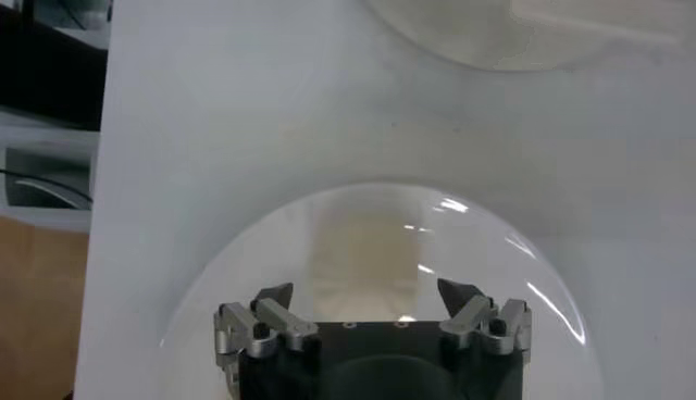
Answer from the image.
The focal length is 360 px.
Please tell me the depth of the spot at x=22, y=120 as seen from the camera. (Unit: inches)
28.4 inches.
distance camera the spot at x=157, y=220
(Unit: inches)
10.3 inches.
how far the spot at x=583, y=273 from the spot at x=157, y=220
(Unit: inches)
13.0 inches.
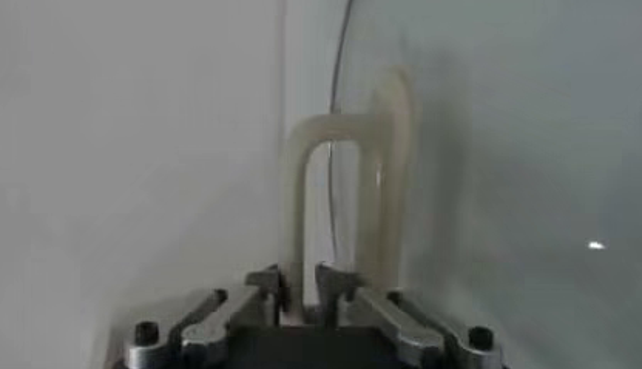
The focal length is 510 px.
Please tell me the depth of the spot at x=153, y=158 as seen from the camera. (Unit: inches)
19.0 inches.
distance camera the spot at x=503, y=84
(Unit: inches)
6.3 inches.
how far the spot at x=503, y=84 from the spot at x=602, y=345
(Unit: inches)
3.0 inches.
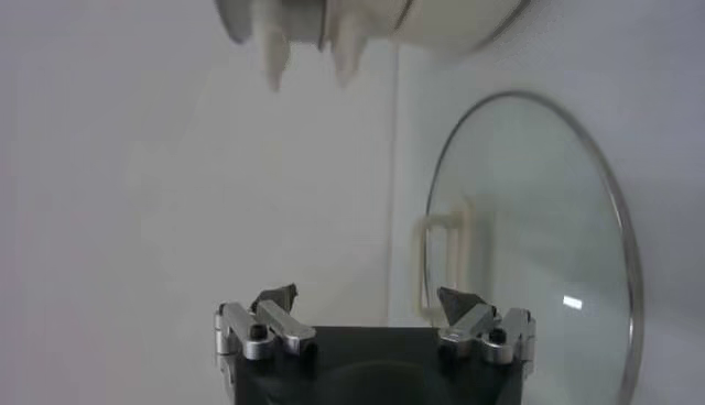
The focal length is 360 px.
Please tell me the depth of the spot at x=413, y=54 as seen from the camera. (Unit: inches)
19.5 inches.
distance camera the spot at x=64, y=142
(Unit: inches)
20.7 inches.
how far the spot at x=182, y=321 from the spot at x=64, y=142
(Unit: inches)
12.8 inches.
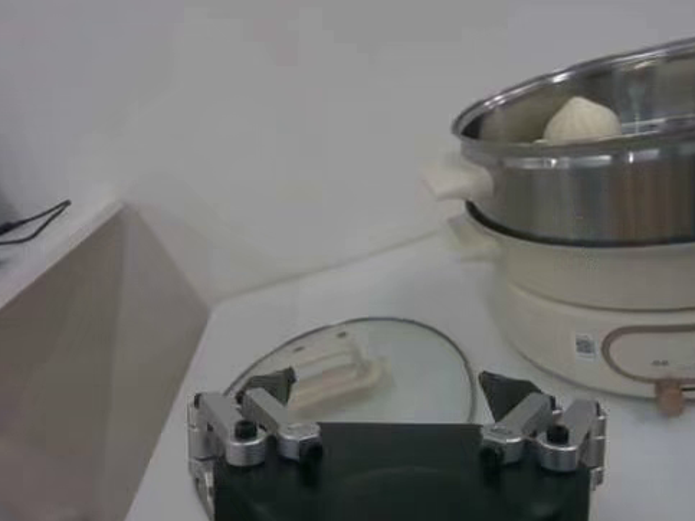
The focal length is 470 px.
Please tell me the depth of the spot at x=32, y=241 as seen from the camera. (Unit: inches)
23.3 inches.
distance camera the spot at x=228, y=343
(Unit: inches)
25.1 inches.
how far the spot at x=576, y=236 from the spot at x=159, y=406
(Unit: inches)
30.6 inches.
